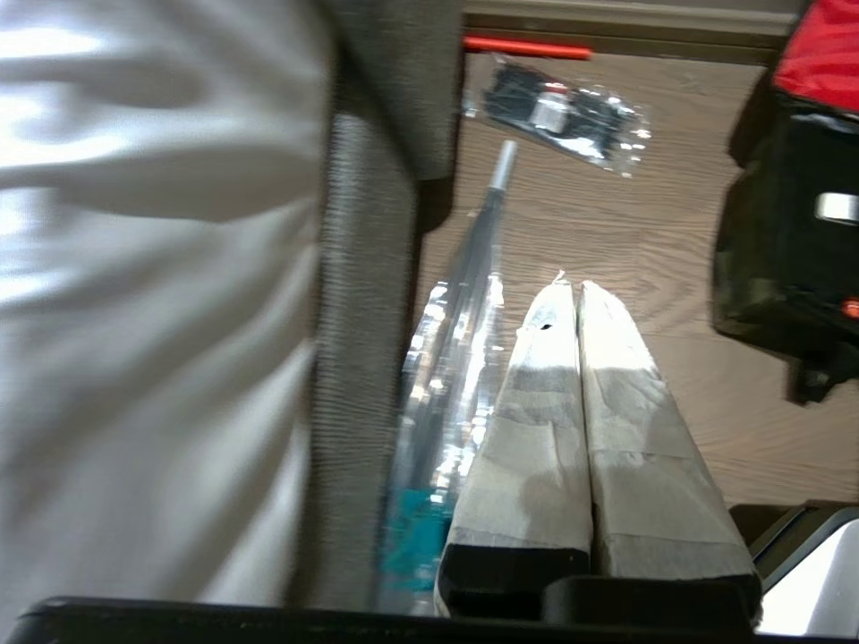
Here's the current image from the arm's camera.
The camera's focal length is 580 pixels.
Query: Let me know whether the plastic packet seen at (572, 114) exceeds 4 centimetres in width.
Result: Yes
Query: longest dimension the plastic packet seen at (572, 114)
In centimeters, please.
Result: About 24.2 centimetres
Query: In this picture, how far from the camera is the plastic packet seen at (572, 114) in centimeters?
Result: About 72.6 centimetres
